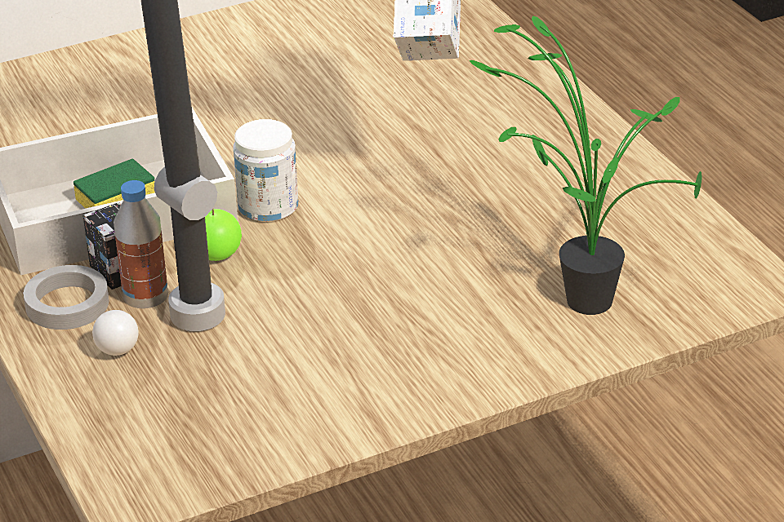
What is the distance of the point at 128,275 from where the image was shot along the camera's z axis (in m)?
2.547

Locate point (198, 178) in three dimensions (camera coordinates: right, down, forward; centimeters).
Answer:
(-23.4, -10.0, 241.8)

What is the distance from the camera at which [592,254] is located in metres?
2.520

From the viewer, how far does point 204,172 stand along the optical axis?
280.9cm

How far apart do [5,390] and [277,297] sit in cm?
100.3

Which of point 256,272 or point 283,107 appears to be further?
point 283,107

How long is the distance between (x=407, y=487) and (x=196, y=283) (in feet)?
3.406

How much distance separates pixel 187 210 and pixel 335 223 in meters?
0.346

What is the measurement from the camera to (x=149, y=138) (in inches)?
111.15

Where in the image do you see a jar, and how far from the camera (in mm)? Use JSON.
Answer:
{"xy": [265, 170], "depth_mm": 2670}

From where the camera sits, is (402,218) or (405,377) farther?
(402,218)

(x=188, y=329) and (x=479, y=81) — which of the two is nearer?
(x=188, y=329)

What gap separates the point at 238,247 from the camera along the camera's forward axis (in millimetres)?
2648

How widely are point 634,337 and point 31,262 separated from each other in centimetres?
79.3

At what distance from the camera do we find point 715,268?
261.7cm

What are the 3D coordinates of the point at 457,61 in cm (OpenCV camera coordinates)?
(10.1, -30.6, 306.5)

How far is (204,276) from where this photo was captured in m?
2.503

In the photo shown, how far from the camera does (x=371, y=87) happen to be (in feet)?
9.866
